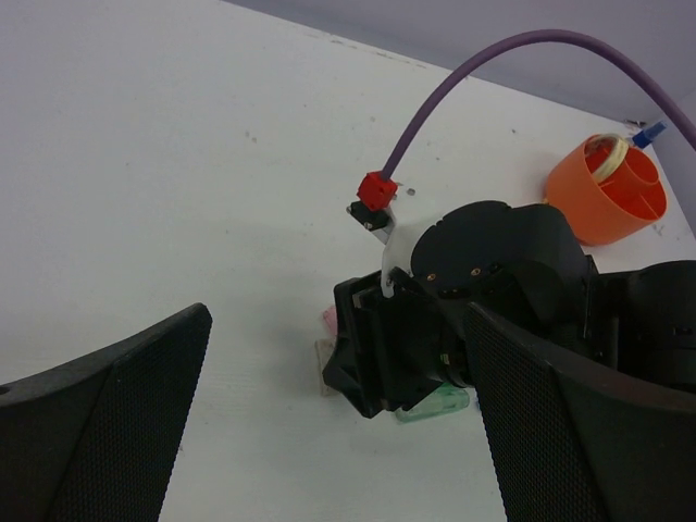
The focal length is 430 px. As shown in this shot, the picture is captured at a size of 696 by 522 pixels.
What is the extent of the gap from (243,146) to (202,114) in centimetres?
6.1

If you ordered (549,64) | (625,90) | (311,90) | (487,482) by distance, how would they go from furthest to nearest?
(625,90)
(549,64)
(311,90)
(487,482)

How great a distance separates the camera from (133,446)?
0.327ft

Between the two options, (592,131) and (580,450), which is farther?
(592,131)

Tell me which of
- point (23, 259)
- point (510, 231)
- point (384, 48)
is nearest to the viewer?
point (510, 231)

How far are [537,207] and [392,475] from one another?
1.025 feet

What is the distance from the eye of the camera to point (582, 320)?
18.5 cm

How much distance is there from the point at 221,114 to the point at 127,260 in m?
0.215

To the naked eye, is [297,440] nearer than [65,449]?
No

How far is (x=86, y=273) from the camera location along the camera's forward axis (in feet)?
1.238

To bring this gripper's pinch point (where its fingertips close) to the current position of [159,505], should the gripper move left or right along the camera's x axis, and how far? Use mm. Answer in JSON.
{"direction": "left", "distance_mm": 45}

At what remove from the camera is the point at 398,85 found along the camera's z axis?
0.651 meters

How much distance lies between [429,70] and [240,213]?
0.434 metres

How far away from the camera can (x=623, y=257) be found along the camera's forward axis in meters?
0.664

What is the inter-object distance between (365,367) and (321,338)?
140 millimetres

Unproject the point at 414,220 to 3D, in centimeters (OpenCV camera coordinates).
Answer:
(3.8, -2.8, 27.0)

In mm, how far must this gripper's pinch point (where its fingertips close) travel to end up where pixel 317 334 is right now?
287

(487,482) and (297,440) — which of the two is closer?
(297,440)

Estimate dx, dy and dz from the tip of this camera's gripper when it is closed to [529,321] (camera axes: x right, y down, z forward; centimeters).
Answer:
(8.6, 0.1, 4.0)

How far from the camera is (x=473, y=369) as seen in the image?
141mm

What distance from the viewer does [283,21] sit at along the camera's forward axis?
623 mm

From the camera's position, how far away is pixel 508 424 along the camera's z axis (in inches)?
4.34

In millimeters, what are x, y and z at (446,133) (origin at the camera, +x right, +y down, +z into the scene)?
(139, -199, 641)

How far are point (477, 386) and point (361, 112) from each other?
52.5 cm

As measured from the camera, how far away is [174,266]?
0.408m

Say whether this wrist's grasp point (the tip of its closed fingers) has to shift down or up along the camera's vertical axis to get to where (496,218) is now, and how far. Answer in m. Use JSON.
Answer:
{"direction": "up", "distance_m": 0.045}

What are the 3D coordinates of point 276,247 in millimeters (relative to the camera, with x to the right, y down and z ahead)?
(-84, -18, 456)
